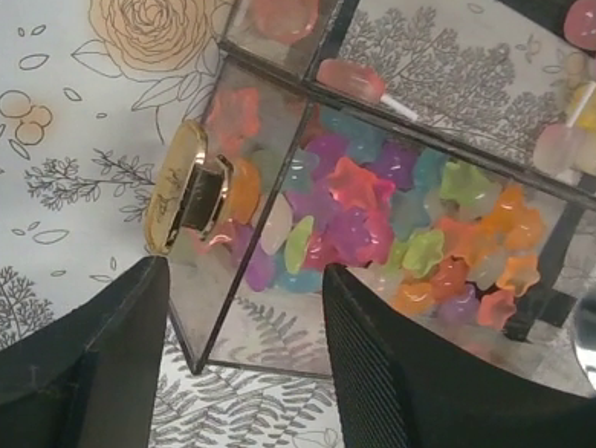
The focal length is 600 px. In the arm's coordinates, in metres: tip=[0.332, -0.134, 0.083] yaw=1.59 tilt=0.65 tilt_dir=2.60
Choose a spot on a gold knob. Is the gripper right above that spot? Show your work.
Gold knob: at (191, 187)
Going straight down, the gripper lands at: (230, 260)
Gap right in the picture ≈ -0.003 m
Gap up in the picture ≈ 0.013 m
Picture right, in the arm's axes = (cos(yaw), sin(yaw)) = (cos(1.59), sin(1.59)) = (-0.019, 1.000)
Picture up, in the arm's axes = (-sin(yaw), cos(yaw)) = (-1.000, -0.019)
Move = gap right × picture right + gap up × picture up = -0.003 × (-0.019, 1.000) + 0.013 × (-1.000, -0.019) = (-0.013, -0.003) m
Target = tip + move = (0.332, -0.134) + (-0.013, -0.003) = (0.319, -0.137) m
Length of the move = √((-0.013)² + (-0.003)²) = 0.013 m
Lined up (within 0.02 m)? 0.013 < 0.02, so yes
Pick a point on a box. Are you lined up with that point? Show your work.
Box: at (483, 193)
Going straight down, the gripper lands at: (230, 260)
Gap right in the picture ≈ 0.132 m
Gap up in the picture ≈ -0.014 m (measured in the arm's xy plane; from this camera angle, the point appears above the landing spot)
Picture right, in the arm's axes = (cos(yaw), sin(yaw)) = (cos(1.59), sin(1.59)) = (-0.019, 1.000)
Picture up, in the arm's axes = (-sin(yaw), cos(yaw)) = (-1.000, -0.019)
Move = gap right × picture right + gap up × picture up = 0.132 × (-0.019, 1.000) + (-0.014) × (-1.000, -0.019) = (0.011, 0.132) m
Target = tip + move = (0.332, -0.134) + (0.011, 0.132) = (0.343, -0.002) m
Length of the move = √(0.011² + 0.132²) = 0.132 m
Lined up (within 0.02 m)? 0.132 ≥ 0.02, so no
